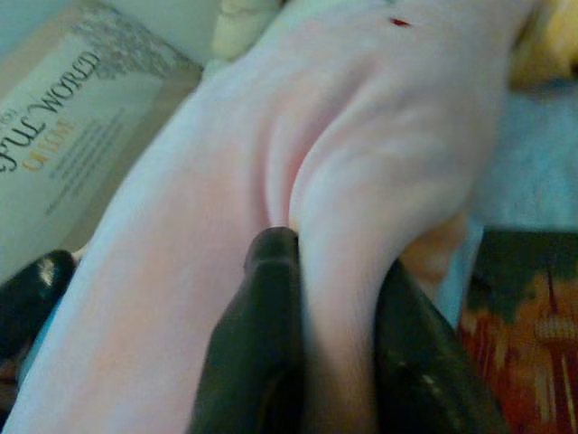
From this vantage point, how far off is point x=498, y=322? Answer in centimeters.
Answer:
19.4 centimetres
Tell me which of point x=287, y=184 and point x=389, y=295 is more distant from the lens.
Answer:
point x=287, y=184
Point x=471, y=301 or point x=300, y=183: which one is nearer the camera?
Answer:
point x=300, y=183
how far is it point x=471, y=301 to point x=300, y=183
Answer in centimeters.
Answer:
16.2 centimetres
